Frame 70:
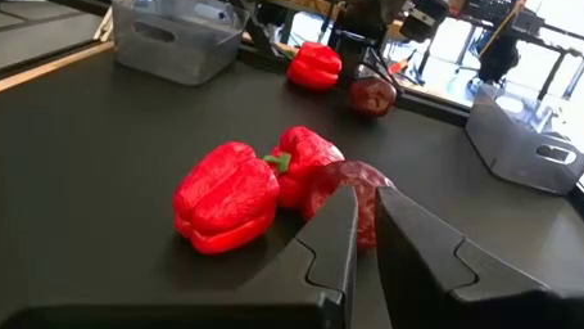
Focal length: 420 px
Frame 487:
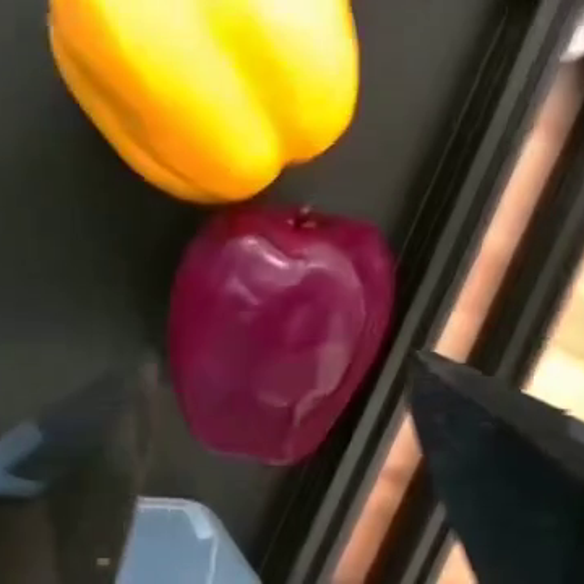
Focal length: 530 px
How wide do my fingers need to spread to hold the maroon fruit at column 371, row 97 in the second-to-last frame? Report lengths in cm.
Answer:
~6.8 centimetres
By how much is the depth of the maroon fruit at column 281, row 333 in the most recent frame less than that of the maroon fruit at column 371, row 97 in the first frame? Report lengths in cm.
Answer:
48.7 centimetres
